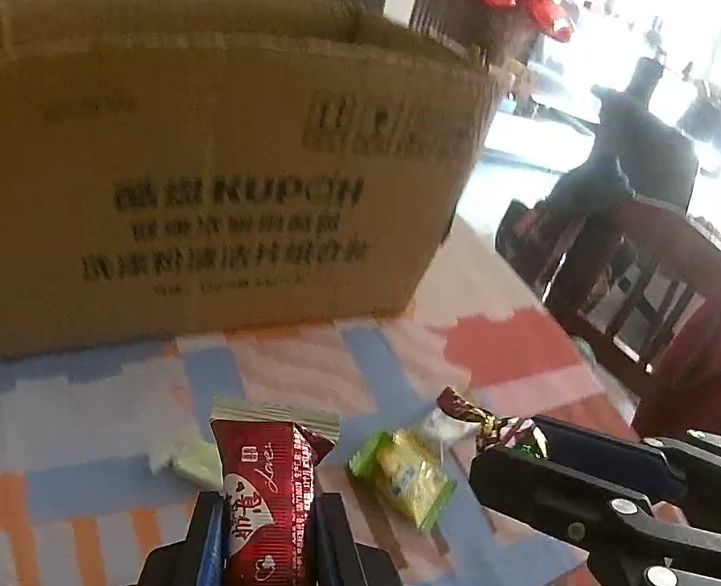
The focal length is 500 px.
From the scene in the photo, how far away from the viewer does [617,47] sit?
2.79 meters

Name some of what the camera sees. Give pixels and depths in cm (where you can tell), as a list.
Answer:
- pale green candy (194, 463): 17.5 cm
- green-yellow packet (404, 471): 19.7 cm
- red snack packet (271, 515): 10.2 cm
- open cardboard box (194, 172): 17.2 cm
- wooden chair (669, 309)

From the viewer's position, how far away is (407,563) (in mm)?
178

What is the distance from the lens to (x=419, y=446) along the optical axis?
21.3 centimetres

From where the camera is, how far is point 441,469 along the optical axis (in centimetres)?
21.4

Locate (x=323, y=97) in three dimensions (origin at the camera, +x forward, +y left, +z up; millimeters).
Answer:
(173, 11, 72)

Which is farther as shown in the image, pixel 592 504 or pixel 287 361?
pixel 287 361

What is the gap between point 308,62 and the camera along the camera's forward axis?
160 mm

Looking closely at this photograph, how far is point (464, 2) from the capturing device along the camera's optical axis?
7.290ft

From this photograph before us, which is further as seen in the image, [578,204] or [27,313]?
[578,204]

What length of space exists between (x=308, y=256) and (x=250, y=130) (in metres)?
0.07

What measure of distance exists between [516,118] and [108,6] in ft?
8.19

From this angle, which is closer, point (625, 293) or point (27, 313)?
point (27, 313)

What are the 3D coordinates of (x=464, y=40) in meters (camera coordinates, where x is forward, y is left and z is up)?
(2.384, -0.601, 1.360)

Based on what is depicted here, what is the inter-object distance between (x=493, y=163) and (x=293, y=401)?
2729 mm

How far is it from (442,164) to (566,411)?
0.16 metres

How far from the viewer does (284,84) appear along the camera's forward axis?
162 mm

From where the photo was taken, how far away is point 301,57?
157 mm
